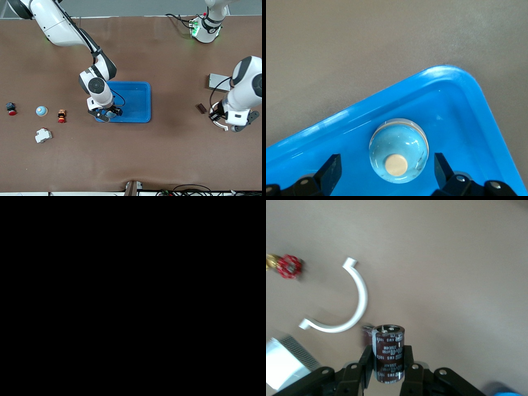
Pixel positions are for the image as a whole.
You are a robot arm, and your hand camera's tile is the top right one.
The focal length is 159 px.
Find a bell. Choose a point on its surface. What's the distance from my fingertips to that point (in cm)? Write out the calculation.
Where the fingertips would meet: pixel (387, 156), depth ≈ 16.4 cm
Bell: pixel (398, 150), depth ≈ 14.2 cm
Forward = object depth - fingertip depth = 14.2 - 16.4 = -2.2 cm
Right of the fingertips ≈ 1.1 cm
Down from the fingertips ≈ -1.3 cm
Total distance = √(forward² + right² + down²) = √((-2.2)² + 1.1² + (-1.3)²) = 2.8 cm
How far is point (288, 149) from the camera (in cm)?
15.9
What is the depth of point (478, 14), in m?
0.162
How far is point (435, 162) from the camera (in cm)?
14.4
